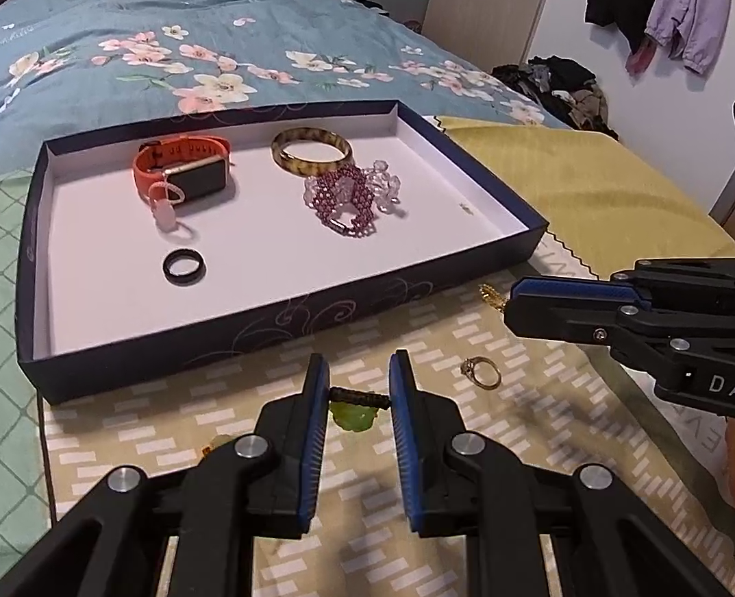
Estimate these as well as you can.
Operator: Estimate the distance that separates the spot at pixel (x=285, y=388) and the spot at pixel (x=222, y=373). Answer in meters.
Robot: 0.029 meters
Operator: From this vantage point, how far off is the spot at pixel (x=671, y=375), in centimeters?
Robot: 10.6 centimeters
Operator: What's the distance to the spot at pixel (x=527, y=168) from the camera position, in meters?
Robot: 0.386 meters
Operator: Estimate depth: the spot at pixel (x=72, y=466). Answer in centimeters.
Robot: 12.9 centimeters
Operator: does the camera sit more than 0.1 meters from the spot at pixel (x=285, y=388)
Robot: yes
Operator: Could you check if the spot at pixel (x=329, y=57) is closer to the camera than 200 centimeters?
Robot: yes
